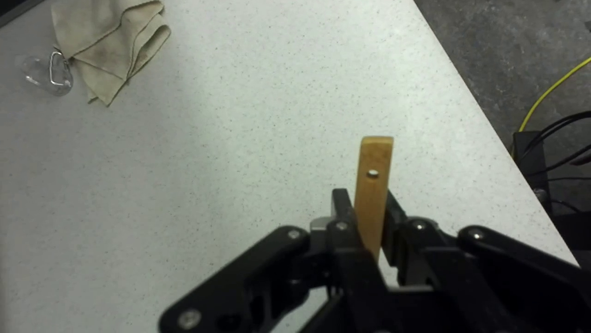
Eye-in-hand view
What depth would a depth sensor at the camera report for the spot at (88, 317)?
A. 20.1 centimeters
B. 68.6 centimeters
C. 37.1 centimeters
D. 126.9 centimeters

C. 37.1 centimeters

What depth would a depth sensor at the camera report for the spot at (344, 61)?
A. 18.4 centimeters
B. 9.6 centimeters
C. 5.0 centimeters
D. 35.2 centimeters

D. 35.2 centimeters

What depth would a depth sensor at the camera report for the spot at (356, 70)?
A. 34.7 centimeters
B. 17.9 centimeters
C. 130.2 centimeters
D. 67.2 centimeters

A. 34.7 centimeters

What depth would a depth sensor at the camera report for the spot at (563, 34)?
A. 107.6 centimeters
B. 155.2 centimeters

A. 107.6 centimeters

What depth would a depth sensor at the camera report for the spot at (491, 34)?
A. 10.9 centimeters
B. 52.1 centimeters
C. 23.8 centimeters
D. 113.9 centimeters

D. 113.9 centimeters

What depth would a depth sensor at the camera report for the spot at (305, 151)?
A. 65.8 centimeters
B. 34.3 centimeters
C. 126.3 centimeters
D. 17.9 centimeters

B. 34.3 centimeters

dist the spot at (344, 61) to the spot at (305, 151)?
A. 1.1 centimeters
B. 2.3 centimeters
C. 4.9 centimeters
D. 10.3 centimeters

D. 10.3 centimeters

